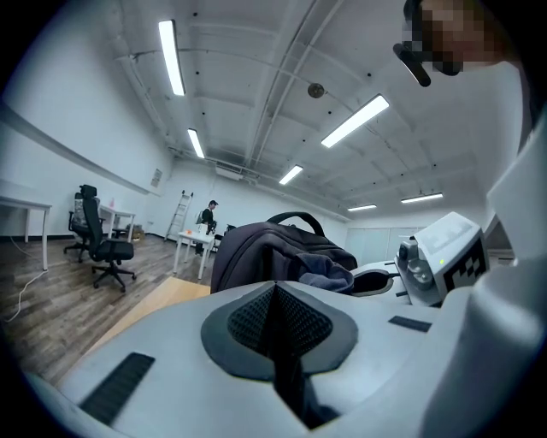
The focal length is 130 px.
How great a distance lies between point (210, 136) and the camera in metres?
3.253

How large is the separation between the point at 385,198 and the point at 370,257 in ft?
8.209

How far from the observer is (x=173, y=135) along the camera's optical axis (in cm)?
284.0

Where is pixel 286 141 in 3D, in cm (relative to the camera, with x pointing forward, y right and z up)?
(322.5, 34.2, 211.1)

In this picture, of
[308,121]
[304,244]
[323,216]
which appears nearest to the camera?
[304,244]

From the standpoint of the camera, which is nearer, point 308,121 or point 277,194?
point 308,121

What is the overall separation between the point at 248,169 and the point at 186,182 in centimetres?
237.9

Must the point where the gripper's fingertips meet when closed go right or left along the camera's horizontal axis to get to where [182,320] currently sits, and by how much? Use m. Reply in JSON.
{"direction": "left", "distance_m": 0.061}

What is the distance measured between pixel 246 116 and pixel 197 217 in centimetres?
350.5

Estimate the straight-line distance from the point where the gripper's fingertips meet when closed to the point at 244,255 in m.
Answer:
0.056

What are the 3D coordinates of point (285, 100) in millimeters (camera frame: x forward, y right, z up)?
(1982, 226, 2288)

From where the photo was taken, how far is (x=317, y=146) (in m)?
3.140

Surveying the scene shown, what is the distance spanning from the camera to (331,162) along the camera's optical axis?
3.659m

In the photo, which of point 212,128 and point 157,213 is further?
point 157,213

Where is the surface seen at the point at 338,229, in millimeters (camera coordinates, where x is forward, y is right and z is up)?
(5768, 3074, -525)

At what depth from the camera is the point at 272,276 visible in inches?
5.63

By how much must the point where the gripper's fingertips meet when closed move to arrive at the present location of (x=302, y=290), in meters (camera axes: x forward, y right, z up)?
(-0.018, 0.014, -0.002)

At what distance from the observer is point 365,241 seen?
190.34 inches

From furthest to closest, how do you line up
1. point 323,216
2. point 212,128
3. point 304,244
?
point 323,216, point 212,128, point 304,244

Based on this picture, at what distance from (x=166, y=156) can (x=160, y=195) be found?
1.374 m

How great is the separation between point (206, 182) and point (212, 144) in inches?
55.23

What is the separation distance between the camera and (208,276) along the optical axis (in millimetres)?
2341

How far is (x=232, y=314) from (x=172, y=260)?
11.308ft

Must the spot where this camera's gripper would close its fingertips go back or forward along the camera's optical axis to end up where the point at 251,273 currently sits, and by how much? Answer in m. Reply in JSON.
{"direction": "forward", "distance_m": 0.022}

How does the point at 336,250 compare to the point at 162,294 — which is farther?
the point at 162,294

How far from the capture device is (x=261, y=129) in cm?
283.0

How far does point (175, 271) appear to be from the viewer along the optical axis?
2003mm
